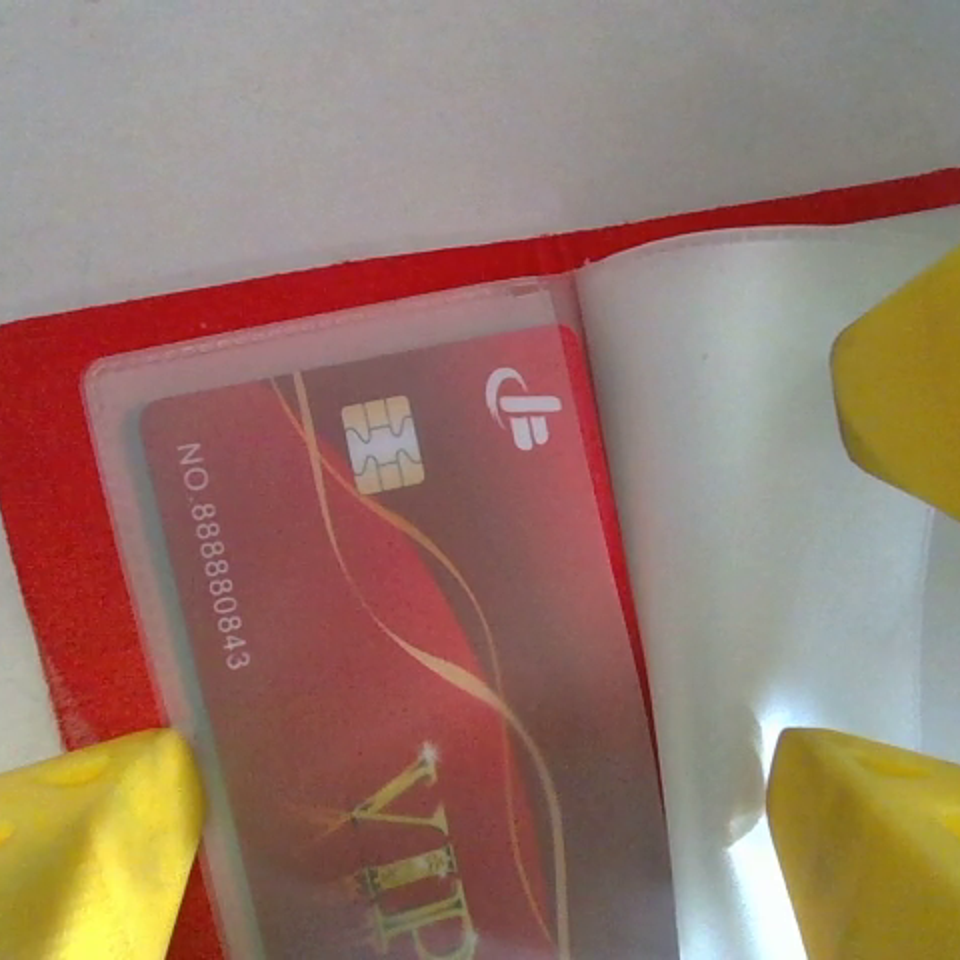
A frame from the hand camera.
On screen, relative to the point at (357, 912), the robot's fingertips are higher.
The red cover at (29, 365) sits 3 inches from the gripper's fingertips.
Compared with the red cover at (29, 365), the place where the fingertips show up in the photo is lower.
